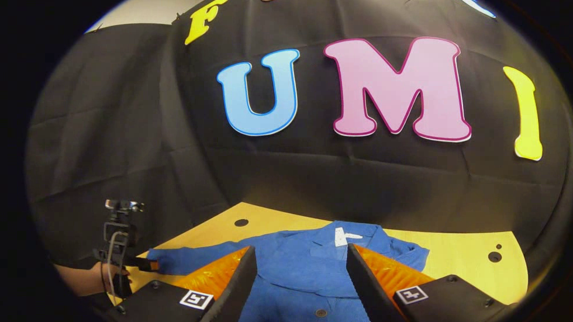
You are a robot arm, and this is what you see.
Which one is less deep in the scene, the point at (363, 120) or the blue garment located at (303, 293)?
blue garment located at (303, 293)

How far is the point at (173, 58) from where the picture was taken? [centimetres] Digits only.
63.0

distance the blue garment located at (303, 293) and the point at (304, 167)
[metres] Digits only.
0.409

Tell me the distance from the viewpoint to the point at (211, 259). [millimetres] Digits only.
415

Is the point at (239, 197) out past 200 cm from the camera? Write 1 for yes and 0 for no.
0

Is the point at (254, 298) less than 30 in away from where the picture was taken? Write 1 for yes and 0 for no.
1

